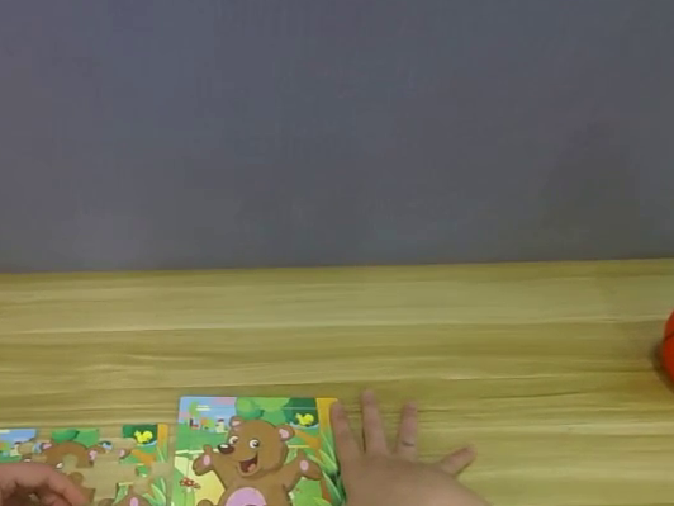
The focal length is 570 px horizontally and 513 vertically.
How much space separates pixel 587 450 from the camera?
520 mm

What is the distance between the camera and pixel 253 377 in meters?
0.532

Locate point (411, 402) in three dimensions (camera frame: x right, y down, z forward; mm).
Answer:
(69, 153, 532)

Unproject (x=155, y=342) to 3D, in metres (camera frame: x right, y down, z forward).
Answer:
(-0.183, 0.099, 0.555)

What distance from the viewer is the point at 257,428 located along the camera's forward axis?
19.18 inches

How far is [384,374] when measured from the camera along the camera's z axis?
559 millimetres

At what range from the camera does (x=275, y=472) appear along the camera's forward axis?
459mm

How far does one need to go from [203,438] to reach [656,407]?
42.1 centimetres

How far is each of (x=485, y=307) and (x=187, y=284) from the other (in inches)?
13.17

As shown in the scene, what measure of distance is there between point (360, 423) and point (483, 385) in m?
0.141

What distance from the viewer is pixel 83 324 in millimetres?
567

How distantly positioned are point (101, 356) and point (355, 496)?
0.292m

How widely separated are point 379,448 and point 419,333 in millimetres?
180

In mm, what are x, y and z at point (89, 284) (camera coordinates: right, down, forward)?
(-285, 38, 628)

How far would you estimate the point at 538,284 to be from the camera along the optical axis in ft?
2.307

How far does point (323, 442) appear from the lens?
0.487m

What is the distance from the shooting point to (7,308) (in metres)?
0.574
